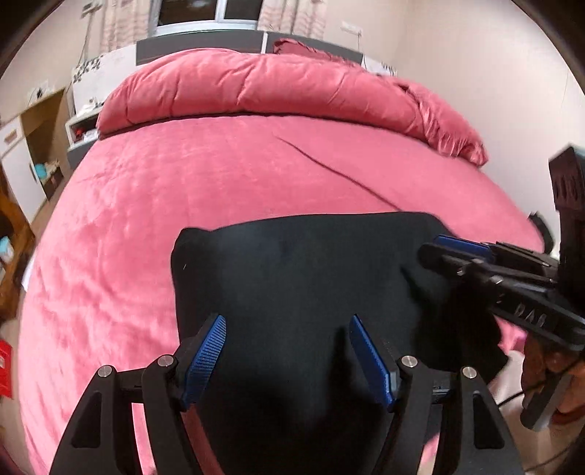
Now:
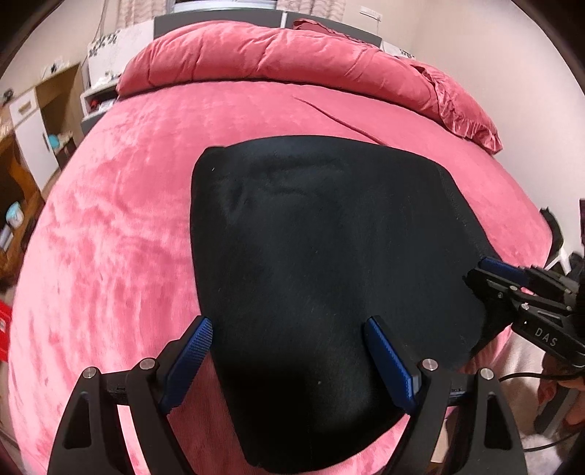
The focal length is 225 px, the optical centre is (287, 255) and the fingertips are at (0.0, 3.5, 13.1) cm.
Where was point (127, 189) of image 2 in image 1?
[110, 268]
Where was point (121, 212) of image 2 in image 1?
[107, 296]
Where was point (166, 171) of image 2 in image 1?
[146, 246]
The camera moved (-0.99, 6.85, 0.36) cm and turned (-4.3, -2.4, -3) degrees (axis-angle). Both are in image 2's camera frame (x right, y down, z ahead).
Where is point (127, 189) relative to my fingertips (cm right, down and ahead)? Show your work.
Match in image 1: (110, 268)
Lens distortion: too large to triangulate
Depth ~ 22.0 cm
Right of the camera ~ -19.9 cm
Down from the camera ~ -8.2 cm
From the fingertips = (right, down, depth) - fingertips = (-19.9, -8.2, 22.0) - (0.0, 3.5, 13.1) = (-19.9, -11.7, 8.9) cm
Between the fingers? no
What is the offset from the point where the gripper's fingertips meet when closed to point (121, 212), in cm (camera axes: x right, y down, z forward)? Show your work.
Match in image 1: (107, 296)
Lens distortion: too large to triangulate
Depth ~ 20.3 cm
Right of the camera ~ -19.1 cm
Down from the camera ~ -4.9 cm
From the fingertips = (right, down, depth) - fingertips = (-19.1, -4.9, 20.3) - (0.0, 3.5, 13.1) = (-19.1, -8.4, 7.2) cm
Between the fingers? no
